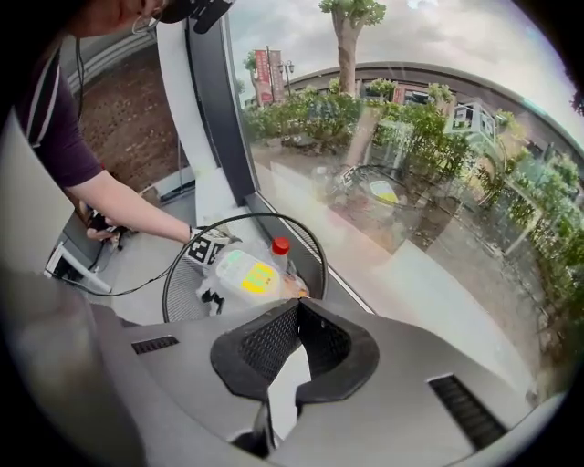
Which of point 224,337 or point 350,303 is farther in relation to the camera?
point 350,303

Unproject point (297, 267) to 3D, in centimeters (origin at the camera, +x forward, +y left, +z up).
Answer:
(38.7, -0.5, -10.3)

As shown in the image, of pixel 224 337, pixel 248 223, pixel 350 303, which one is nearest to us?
pixel 224 337

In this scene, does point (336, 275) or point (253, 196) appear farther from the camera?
point (253, 196)

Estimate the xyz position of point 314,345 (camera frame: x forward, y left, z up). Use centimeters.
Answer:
(8.2, -1.4, -8.1)

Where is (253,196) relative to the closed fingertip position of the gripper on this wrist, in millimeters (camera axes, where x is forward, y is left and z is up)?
(541, 198, 226)

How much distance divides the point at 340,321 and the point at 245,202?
2.214 feet

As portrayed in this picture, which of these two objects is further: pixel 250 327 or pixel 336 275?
pixel 336 275

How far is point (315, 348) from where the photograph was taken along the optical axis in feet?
0.267

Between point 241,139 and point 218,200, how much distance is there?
0.390 m

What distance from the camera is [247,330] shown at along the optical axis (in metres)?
0.061

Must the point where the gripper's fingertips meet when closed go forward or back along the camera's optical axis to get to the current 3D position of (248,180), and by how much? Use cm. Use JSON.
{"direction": "forward", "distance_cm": 50.4}

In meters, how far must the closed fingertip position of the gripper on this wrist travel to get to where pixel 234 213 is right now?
0.614

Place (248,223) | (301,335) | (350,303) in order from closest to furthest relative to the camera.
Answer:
(301,335) < (350,303) < (248,223)

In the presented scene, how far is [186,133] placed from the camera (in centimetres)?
80.0

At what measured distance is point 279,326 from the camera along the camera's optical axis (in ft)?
0.258

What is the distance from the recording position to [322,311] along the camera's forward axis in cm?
8.0

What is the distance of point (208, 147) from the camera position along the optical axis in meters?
0.978

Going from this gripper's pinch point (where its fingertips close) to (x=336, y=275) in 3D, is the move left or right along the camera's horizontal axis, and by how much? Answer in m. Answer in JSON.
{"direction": "right", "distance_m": 0.117}

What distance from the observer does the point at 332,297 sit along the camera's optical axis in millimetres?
312

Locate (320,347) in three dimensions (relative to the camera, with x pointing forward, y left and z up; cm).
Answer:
(7.6, -1.7, -7.8)

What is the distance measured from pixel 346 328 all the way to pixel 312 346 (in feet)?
0.138

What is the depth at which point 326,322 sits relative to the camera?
73 millimetres

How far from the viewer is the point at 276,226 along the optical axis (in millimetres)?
506

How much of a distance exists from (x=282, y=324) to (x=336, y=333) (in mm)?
35

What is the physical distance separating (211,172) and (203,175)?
6.8 centimetres

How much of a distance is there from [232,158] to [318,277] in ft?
1.862
